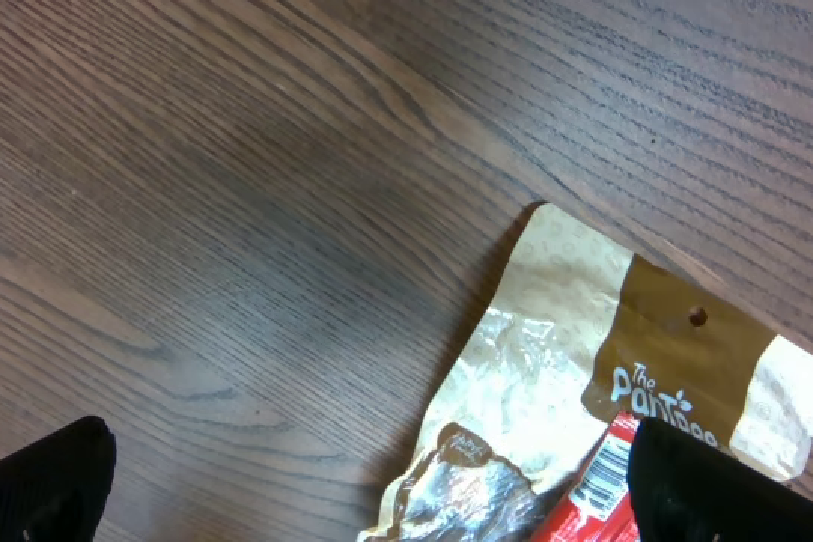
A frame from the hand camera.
Operator: Is a left pan the correct fix for the packet located at 605,339 being off-centre? Return JSON.
Robot: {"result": "no"}
Operator: In standard image coordinates, where y grows downward, which of the packet located at 605,339 or the barcode located at 598,494 has the smaller y value? Return JSON.
Robot: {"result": "the packet"}
Operator: Which half of the photo, left or right, would you crop off to keep the packet located at 605,339? Return JSON.
Robot: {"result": "left"}
Operator: Reading the image line by line, starting at the top like a page of text, which of the packet located at 605,339 or the barcode located at 598,494 comes later? Return JSON.
Robot: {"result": "the barcode"}
